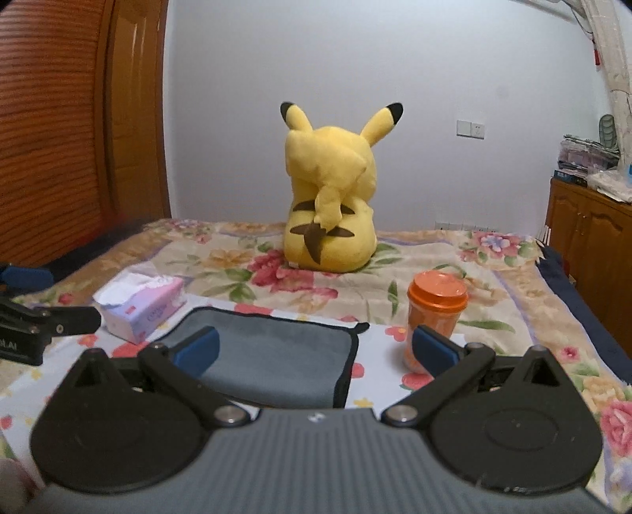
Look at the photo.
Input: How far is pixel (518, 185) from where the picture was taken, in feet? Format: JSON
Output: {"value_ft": 4.7}
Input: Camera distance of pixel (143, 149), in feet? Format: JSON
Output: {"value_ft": 5.2}
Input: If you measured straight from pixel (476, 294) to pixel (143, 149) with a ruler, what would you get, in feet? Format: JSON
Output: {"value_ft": 6.5}
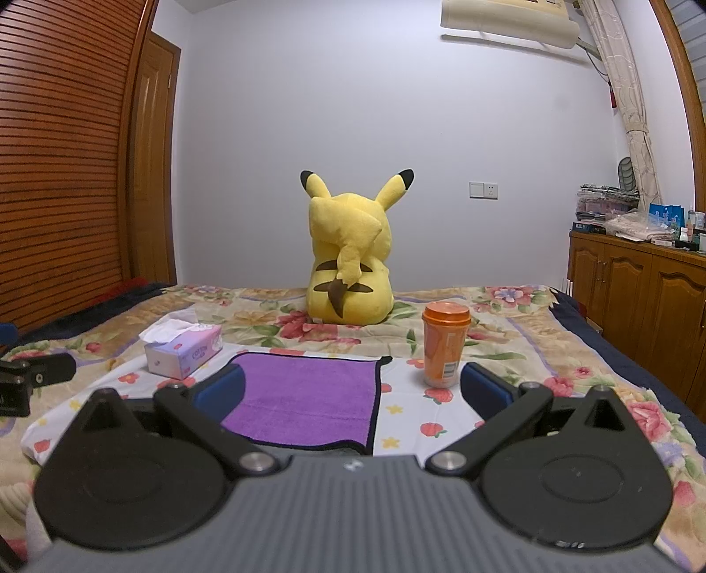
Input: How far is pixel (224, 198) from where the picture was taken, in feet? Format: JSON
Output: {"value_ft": 6.3}
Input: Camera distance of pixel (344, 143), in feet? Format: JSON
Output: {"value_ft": 5.8}
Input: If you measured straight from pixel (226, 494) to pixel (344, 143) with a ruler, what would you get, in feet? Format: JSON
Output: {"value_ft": 6.3}
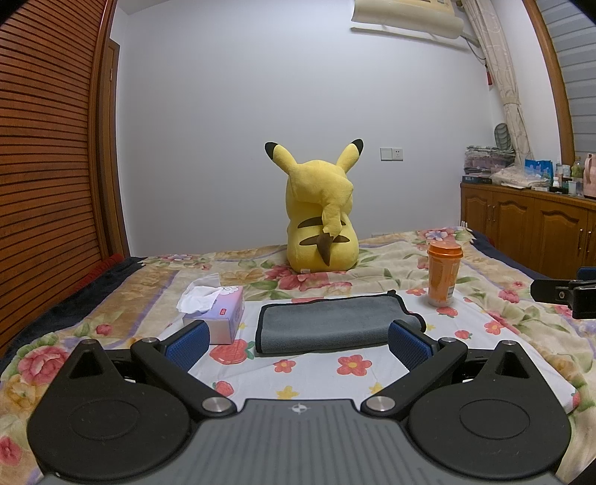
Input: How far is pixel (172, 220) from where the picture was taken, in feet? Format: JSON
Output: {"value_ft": 6.0}
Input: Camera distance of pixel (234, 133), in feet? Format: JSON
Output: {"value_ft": 5.6}
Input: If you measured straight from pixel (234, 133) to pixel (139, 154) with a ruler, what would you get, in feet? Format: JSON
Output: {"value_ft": 2.4}
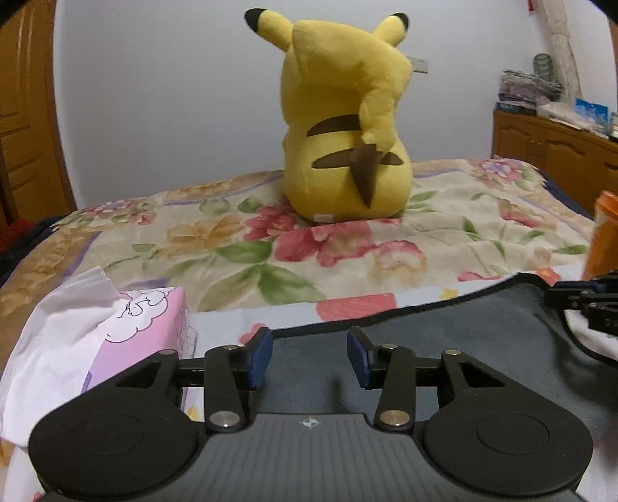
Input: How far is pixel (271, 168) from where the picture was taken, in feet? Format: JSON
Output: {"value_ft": 4.6}
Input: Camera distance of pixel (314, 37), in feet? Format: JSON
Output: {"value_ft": 1.1}
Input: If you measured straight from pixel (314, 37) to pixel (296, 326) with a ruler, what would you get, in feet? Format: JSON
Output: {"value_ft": 1.3}
